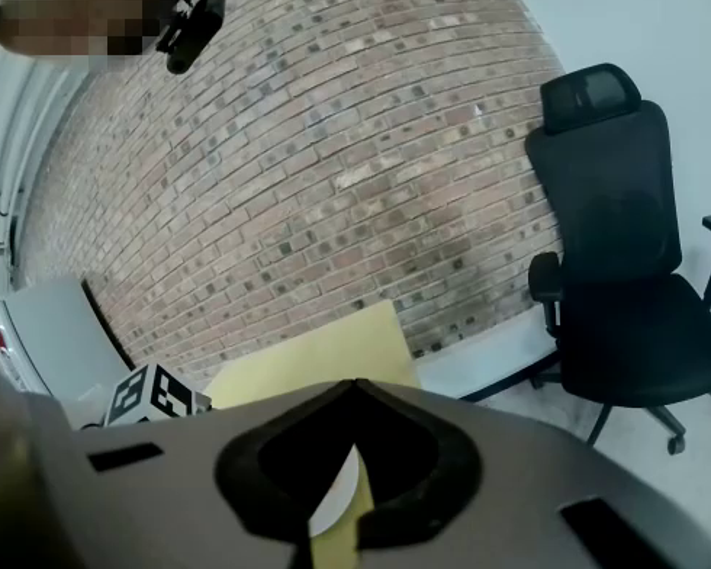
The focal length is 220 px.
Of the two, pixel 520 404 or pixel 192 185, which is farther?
pixel 520 404

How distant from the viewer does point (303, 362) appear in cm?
48.7

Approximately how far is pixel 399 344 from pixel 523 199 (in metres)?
0.715

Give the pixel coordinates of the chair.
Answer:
[627,272]

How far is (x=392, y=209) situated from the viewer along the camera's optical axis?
2.241 feet

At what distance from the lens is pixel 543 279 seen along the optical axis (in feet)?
1.470

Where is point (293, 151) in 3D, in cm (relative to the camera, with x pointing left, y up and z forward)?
(20.3, 43.2, 62.6)

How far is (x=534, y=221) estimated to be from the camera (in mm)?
662

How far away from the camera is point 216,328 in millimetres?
873

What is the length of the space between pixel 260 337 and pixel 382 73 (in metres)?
1.089

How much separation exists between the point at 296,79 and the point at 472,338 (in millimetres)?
1172

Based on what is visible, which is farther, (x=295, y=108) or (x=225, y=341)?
(x=225, y=341)

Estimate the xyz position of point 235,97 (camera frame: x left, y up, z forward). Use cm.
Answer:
(42.3, 64.6, 55.4)

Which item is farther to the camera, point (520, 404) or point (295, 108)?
point (520, 404)

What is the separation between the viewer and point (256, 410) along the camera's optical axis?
7.4 cm

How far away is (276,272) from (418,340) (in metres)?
0.611

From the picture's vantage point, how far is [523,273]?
2.412 ft

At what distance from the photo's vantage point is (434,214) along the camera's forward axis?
0.681 metres
